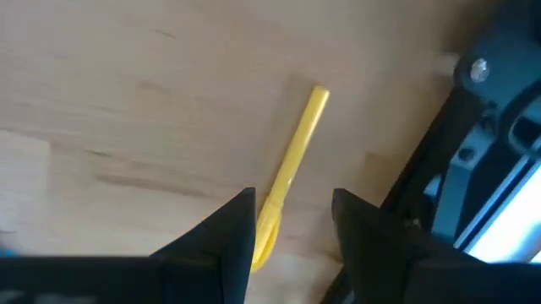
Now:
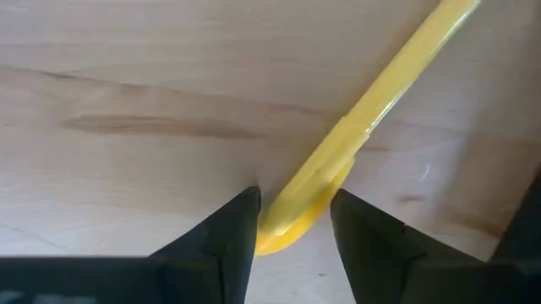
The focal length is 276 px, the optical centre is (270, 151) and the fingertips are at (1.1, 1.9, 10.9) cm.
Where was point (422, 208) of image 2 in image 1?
[299, 243]
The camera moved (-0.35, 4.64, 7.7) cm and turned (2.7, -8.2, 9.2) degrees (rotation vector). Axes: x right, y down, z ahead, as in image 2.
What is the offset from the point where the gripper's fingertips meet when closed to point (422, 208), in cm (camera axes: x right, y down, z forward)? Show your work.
Match in image 1: (299, 243)
Lens distortion: small
With the camera's turn undone = (299, 243) rotated by (-2.7, 8.2, -9.2) degrees = (357, 251)
Shift in x = 357 - 422 = -65 px
Pixels from centre = 357 - 270 = 87 px
Depth = (focal length · move right - pixels from centre · move ahead) / shift = (276 · (-0.35) - 87 · 7.7) / (-65) = (-96.6 - 669.9) / (-65) = -766.5 / (-65) = 11.8 cm
Right of the camera = (x - centre x) · depth / focal length = (422 - 270) · 11.8 / 276 = 6.5 cm
Down from the camera = (y - centre y) · depth / focal length = (208 - 151) · 11.8 / 276 = 2.4 cm
Offset = (right, down, depth) - fingertips = (6.5, 2.4, 11.8) - (1.1, 1.9, 10.9) = (5.4, 0.5, 0.9) cm
If I closed now, would that point be between the fingertips? no
